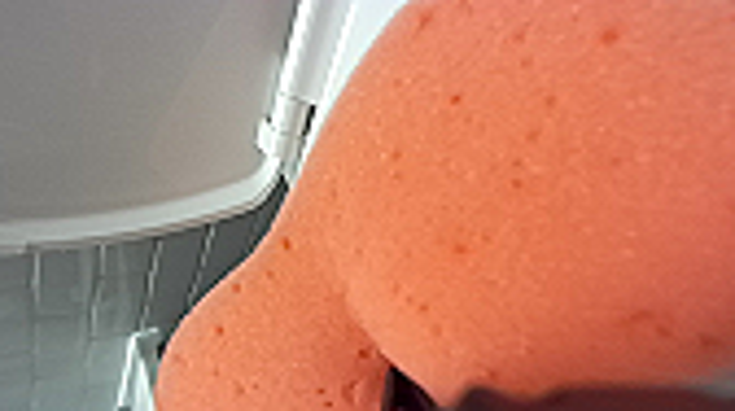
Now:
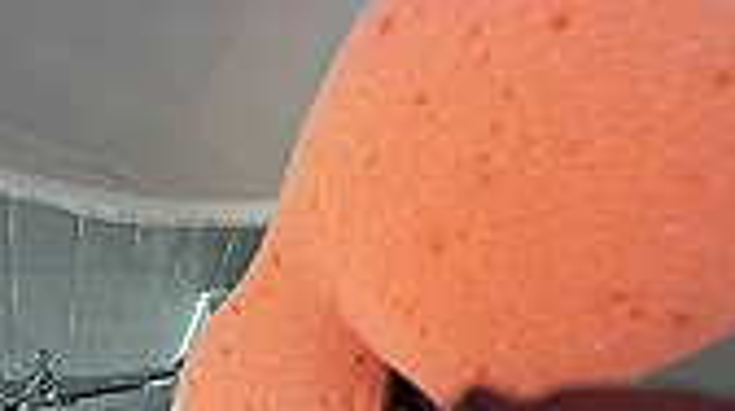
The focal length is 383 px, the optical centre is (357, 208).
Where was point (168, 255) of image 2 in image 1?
[81, 298]
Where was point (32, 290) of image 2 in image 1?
out of view
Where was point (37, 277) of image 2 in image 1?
out of view
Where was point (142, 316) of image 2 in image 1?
[63, 372]
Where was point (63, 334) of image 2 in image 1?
out of view
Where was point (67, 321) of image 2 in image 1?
out of view
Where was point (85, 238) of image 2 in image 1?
out of view
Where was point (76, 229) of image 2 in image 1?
out of view
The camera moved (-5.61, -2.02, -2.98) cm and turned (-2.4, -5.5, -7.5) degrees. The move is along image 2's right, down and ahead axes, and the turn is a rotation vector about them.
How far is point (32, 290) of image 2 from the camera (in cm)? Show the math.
Match in image 1: out of view, so can't triangulate
Estimated depth ≈ 62.8 cm
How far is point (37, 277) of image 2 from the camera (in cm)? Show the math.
Match in image 1: out of view, so can't triangulate
Estimated depth ≈ 61.4 cm
